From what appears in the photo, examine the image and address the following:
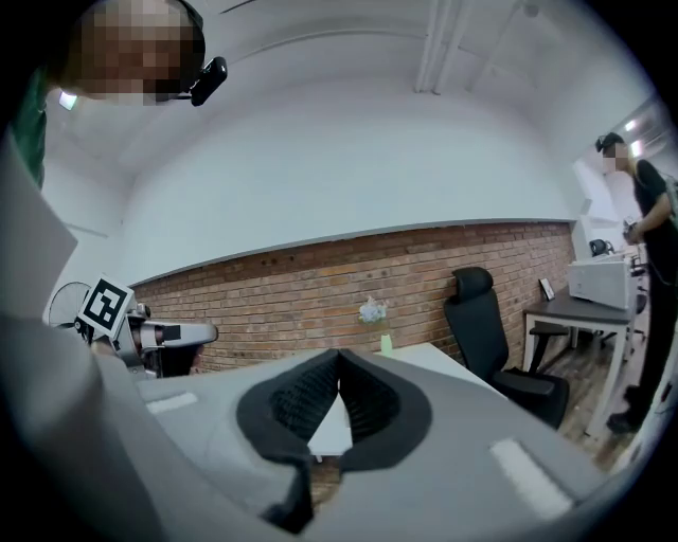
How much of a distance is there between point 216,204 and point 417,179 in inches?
51.71

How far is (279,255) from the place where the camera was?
0.962 m

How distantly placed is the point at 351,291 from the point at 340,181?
63.5 cm

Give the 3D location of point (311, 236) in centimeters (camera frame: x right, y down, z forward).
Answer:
(-15.3, -17.1, 81.8)

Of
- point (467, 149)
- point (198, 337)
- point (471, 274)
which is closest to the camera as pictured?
point (198, 337)

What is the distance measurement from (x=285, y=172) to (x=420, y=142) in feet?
3.002

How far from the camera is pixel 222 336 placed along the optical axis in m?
0.929

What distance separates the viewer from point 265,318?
0.922 metres

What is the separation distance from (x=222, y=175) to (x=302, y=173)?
2.140 feet

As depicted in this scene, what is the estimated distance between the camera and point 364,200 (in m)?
0.821

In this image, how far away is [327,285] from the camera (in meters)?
0.919

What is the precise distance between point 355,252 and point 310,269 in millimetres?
281

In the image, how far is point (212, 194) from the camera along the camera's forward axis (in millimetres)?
910

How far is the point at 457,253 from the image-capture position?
0.884 meters

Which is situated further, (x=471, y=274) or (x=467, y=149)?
(x=467, y=149)

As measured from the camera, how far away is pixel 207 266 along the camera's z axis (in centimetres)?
100.1

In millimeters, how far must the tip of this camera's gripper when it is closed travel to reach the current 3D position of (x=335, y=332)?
838

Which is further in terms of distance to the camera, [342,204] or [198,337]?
[342,204]

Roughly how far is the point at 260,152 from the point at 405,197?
3.385 ft

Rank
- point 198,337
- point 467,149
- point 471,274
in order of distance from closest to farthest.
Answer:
point 198,337 → point 471,274 → point 467,149

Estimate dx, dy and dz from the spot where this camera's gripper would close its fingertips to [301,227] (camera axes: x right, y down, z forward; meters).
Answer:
(-0.207, -0.280, 0.722)

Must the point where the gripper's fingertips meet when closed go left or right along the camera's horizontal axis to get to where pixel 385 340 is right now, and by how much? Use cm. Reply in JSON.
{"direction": "right", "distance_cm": 23.0}

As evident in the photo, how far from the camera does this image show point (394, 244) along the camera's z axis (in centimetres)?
91.9

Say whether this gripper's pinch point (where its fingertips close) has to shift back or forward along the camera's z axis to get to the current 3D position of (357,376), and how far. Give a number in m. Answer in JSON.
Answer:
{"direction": "back", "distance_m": 0.024}

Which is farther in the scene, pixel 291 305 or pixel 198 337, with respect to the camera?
pixel 291 305

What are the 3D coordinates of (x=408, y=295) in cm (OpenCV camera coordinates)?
(38.7, 15.4, 87.8)

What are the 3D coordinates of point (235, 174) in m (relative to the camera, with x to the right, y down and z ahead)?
(-0.746, -0.674, 0.912)
